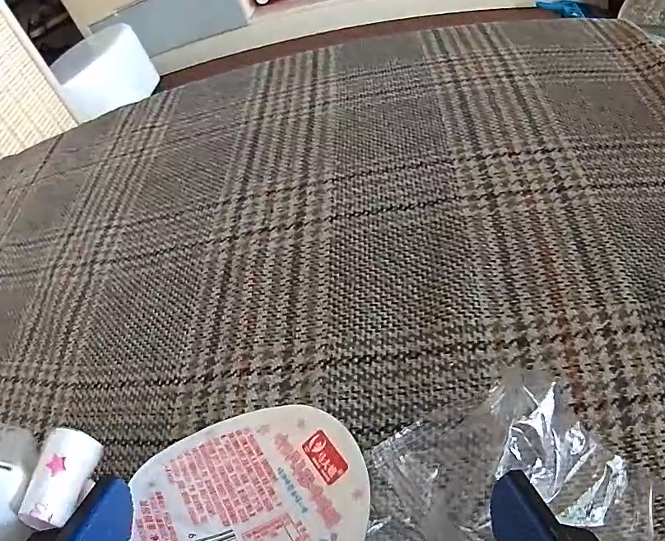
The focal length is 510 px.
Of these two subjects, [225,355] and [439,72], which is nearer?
[225,355]

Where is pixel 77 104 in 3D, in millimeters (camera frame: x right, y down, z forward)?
(-593, -418, 1058)

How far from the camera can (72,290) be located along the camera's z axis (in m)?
0.257

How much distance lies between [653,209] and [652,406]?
3.77 inches

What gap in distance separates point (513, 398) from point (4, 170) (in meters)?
0.477

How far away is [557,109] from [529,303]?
133 millimetres

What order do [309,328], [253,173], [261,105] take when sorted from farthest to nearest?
[261,105], [253,173], [309,328]

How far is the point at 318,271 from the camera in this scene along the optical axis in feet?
0.712

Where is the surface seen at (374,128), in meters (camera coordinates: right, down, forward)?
(0.023, -0.080, 0.274)

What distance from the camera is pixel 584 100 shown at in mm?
251

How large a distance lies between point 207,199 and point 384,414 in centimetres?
16.2

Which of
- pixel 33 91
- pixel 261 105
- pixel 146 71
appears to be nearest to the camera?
pixel 261 105

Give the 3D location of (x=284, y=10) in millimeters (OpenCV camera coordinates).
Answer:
(-121, -722, 1263)

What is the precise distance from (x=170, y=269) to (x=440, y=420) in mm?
152

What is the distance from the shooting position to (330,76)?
0.326 metres

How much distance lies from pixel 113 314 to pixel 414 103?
20.1 cm

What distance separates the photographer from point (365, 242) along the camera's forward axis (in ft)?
0.724

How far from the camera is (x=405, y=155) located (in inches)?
9.93

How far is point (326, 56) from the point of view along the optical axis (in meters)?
0.347

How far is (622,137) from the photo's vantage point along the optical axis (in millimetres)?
226

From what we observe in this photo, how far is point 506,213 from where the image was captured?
212mm

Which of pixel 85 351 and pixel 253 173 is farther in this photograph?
pixel 253 173
